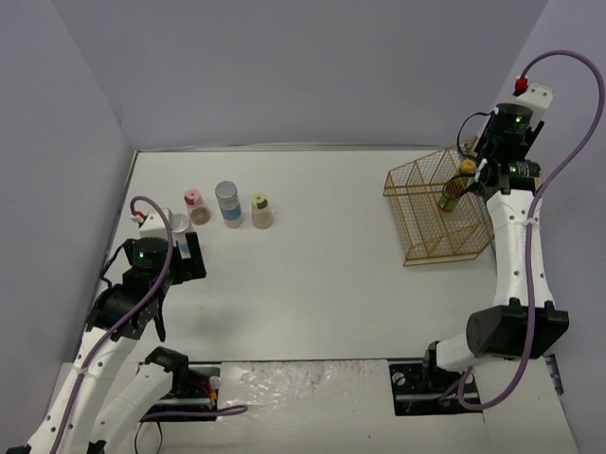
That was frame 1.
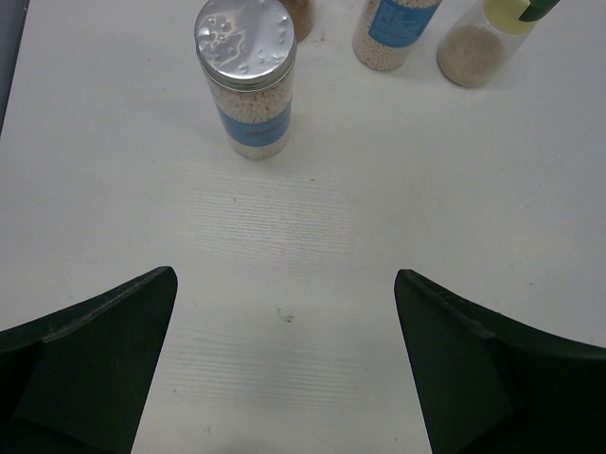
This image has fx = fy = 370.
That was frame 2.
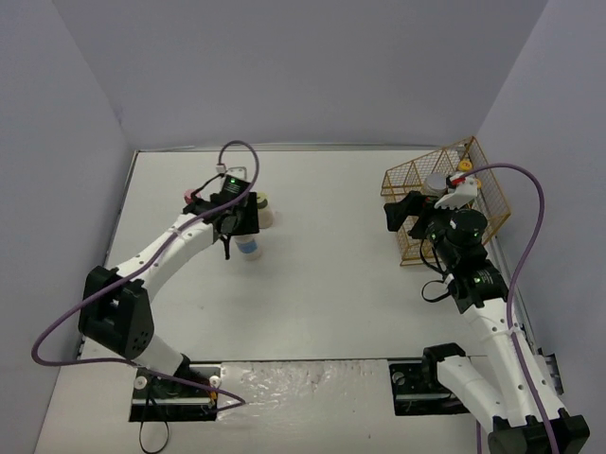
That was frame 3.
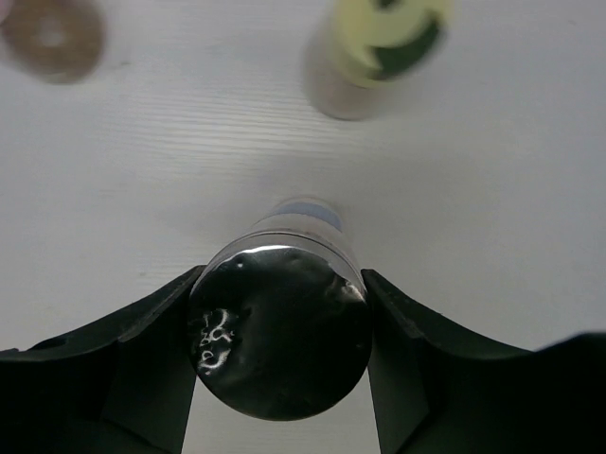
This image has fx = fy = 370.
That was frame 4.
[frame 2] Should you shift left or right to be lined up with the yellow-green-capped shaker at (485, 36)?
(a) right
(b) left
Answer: a
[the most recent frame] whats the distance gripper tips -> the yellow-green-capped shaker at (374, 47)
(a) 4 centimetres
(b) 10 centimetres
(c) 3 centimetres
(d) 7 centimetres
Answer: b
